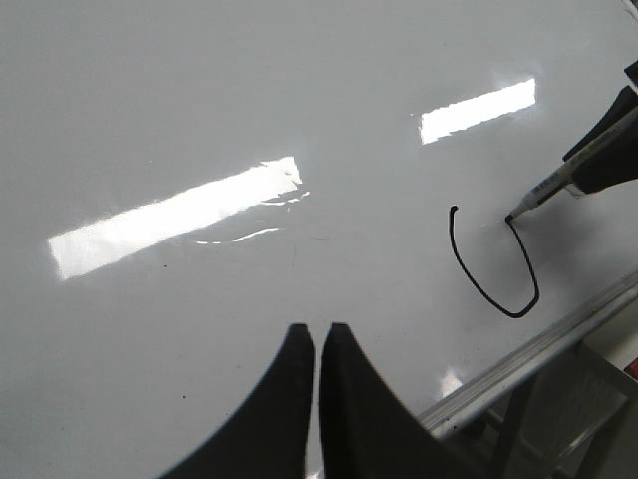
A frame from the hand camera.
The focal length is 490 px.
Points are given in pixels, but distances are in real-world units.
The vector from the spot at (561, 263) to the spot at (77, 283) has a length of 0.375 metres.
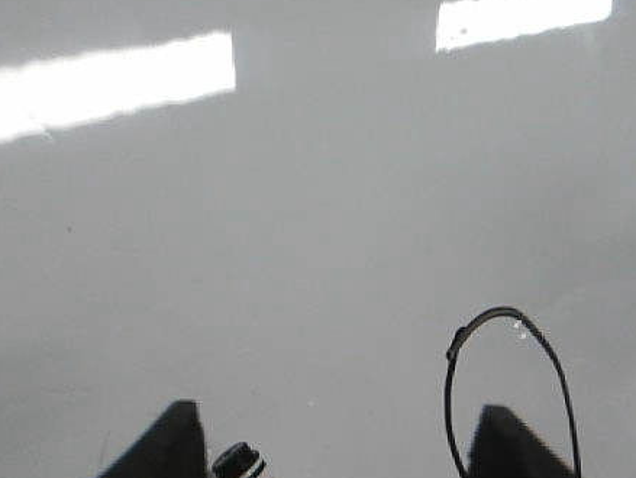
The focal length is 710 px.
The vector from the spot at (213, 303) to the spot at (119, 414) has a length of 0.045 metres.
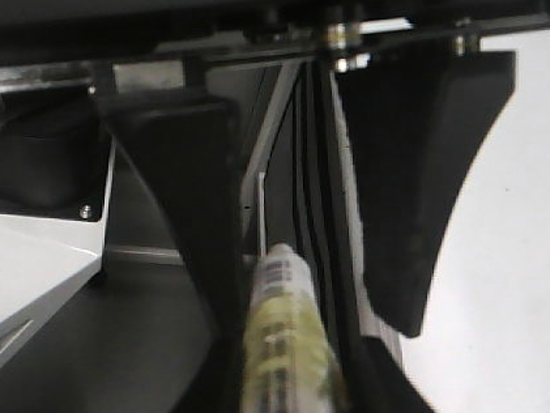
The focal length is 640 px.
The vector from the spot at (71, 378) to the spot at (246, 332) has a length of 1.164 metres.
